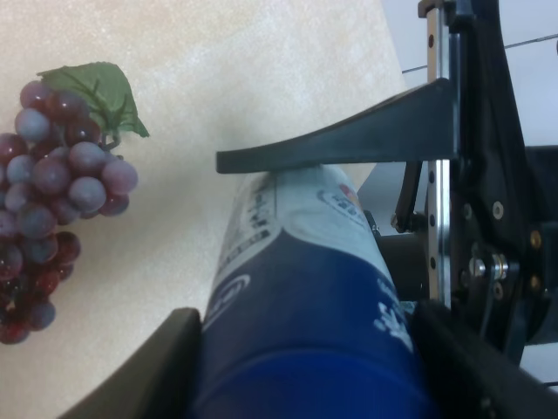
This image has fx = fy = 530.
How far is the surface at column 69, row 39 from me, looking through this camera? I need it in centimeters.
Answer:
34.4cm
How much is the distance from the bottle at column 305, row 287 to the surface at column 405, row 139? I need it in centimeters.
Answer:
7.7cm
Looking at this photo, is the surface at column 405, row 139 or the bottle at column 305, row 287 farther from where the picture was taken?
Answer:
The surface at column 405, row 139
